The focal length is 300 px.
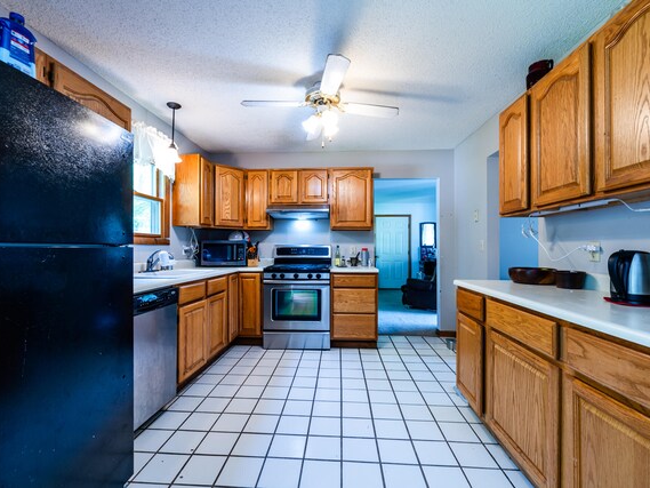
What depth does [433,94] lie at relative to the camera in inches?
96.5

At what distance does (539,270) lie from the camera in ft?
6.29

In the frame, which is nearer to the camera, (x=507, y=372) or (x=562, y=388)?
(x=562, y=388)

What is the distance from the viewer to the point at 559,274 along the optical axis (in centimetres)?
181

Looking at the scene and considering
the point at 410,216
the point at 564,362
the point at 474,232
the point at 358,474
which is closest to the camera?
the point at 564,362

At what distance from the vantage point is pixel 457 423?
6.18 ft

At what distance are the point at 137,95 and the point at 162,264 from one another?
1.46m

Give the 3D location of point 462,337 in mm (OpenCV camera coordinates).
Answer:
(971, 666, 2123)

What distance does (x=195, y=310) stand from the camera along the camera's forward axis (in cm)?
242

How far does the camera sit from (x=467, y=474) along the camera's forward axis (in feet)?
4.79

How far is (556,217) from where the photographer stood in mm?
2060

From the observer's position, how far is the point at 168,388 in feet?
6.54

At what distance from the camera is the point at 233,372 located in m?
2.66

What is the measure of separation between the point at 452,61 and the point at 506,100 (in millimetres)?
890

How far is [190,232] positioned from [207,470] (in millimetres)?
2642

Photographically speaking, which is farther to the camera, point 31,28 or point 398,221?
point 398,221

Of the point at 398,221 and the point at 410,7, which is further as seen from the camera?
the point at 398,221

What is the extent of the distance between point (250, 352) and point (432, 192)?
194 inches

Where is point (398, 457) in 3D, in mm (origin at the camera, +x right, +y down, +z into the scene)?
(383, 1123, 1567)

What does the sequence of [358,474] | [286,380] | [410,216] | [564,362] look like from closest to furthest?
[564,362] < [358,474] < [286,380] < [410,216]

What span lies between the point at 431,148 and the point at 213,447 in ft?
12.4

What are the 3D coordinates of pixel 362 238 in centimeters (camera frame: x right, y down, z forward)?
(51, -8, 405)

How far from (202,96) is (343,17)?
1417mm
